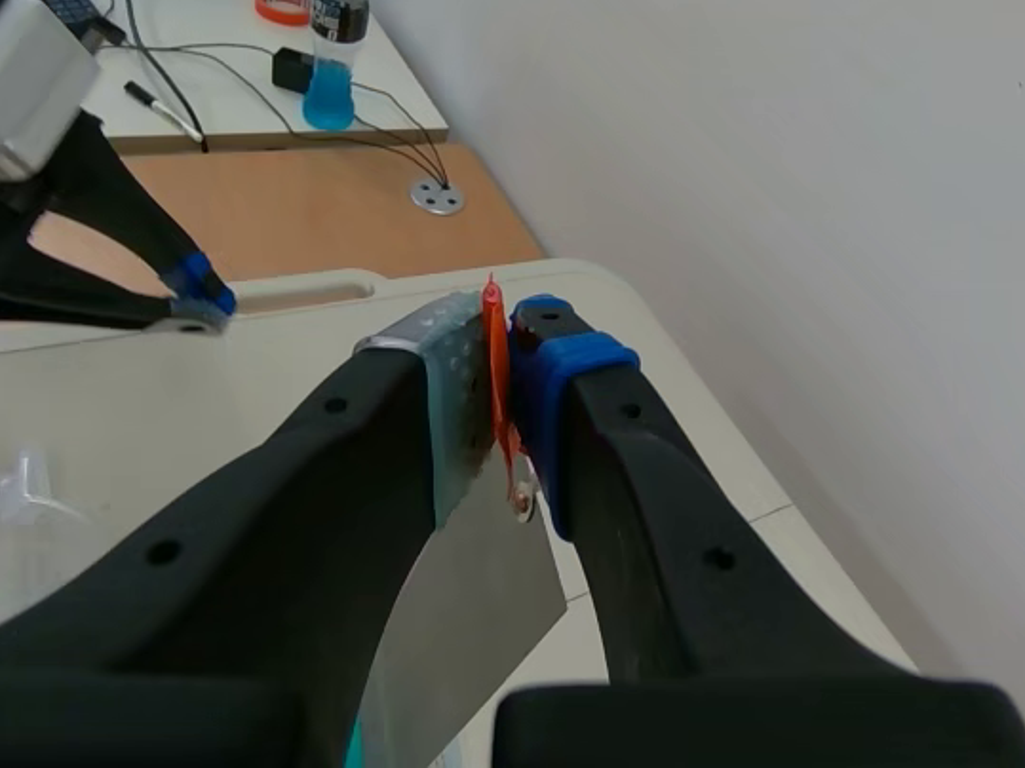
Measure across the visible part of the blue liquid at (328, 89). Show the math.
Actual span ≈ 9.0 cm
Edge pixels: (328, 61), (328, 130)
Apparent span = 130 − 61 = 69 px
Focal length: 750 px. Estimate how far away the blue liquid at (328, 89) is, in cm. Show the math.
Depth = focal length × actual span / apparent span = 750 × 9.0 / 69 = 97.8 cm
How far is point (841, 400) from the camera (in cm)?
65.6
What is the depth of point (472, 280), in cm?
58.6
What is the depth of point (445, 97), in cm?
114.9
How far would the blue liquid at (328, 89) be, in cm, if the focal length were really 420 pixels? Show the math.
Depth = focal length × actual span / apparent span = 420 × 9.0 / 69 = 54.8 cm
